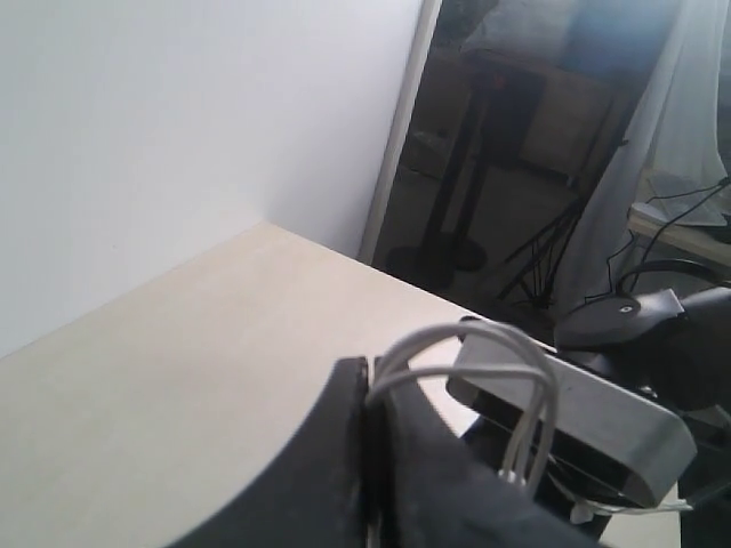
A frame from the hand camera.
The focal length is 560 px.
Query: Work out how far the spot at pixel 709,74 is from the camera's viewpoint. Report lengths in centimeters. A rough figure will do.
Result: Estimated at 185 cm.
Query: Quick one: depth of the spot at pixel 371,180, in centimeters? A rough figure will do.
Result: Maybe 143 cm.
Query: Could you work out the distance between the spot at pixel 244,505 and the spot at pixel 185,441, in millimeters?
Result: They're about 537 mm apart.
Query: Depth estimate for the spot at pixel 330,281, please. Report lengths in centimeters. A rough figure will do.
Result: Estimated at 87 cm.
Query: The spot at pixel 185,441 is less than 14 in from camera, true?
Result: No.
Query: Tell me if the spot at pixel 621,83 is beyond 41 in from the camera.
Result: Yes.
